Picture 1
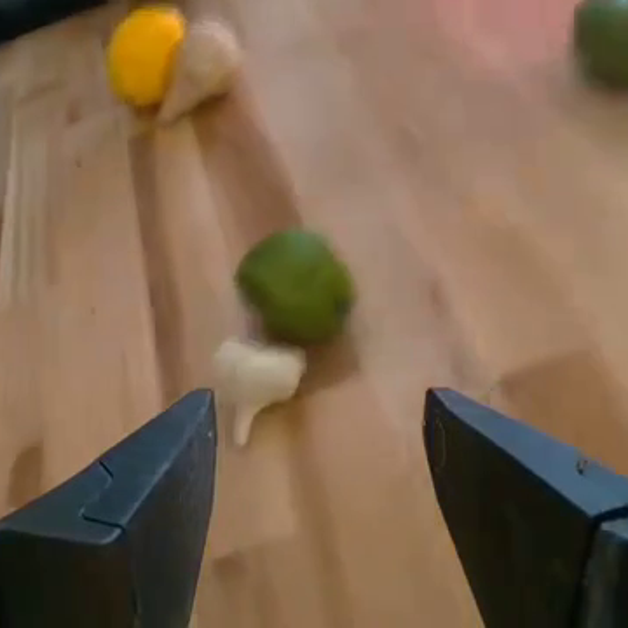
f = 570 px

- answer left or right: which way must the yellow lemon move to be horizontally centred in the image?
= right
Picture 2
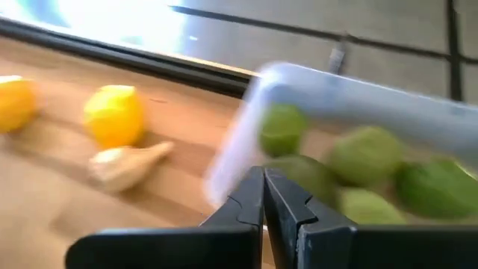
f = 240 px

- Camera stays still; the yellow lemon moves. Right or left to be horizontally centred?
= right
